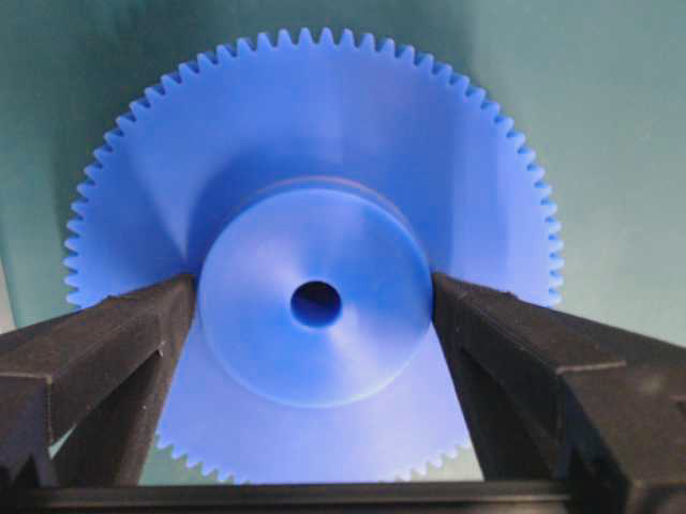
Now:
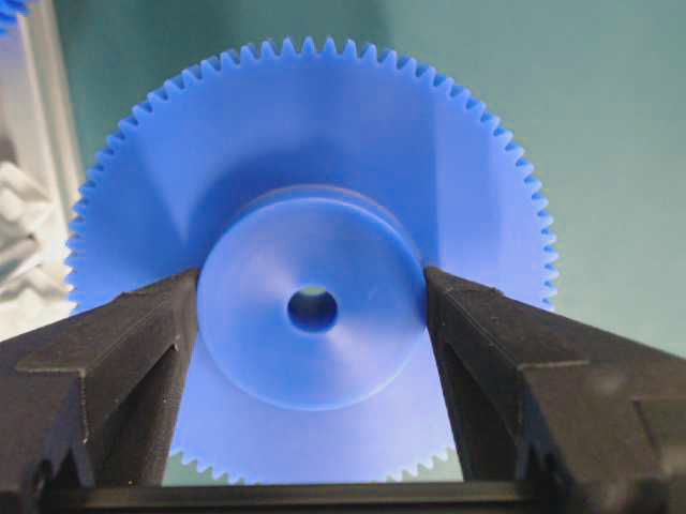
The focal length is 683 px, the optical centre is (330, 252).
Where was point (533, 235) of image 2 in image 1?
moved
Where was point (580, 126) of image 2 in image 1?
out of view
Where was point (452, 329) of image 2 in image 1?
on the gripper
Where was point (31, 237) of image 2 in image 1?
out of view
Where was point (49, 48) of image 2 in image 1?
out of view
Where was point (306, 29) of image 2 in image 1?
out of view
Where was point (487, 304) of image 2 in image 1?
on the gripper
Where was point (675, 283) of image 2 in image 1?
out of view
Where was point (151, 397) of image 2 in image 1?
on the gripper
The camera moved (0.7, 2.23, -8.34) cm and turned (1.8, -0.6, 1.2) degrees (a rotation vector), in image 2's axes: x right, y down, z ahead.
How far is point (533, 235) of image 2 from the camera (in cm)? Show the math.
Match in image 1: it moved, so can't triangulate
Depth by eye ≈ 16.6 cm
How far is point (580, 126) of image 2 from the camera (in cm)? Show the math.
Match in image 1: out of view, so can't triangulate
Depth by eye ≈ 25.7 cm
